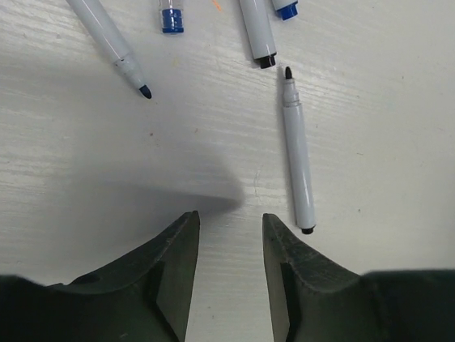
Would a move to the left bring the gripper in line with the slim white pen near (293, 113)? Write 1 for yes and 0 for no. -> 0
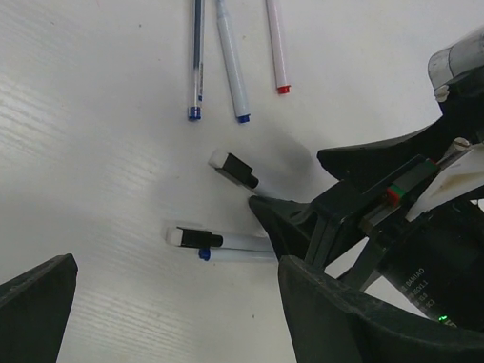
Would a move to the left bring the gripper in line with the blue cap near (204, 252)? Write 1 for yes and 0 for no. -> 0
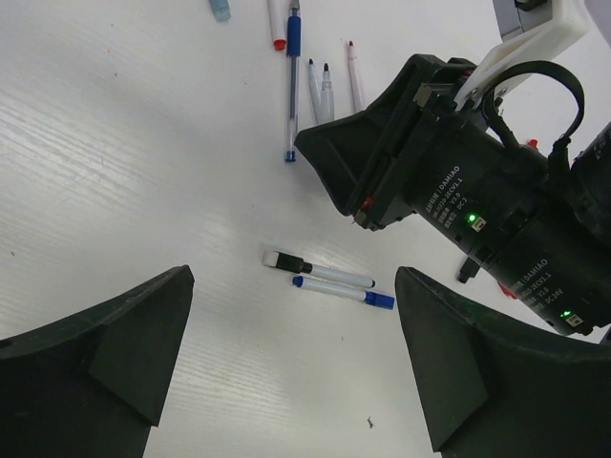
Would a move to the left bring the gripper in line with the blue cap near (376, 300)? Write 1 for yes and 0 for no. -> 0
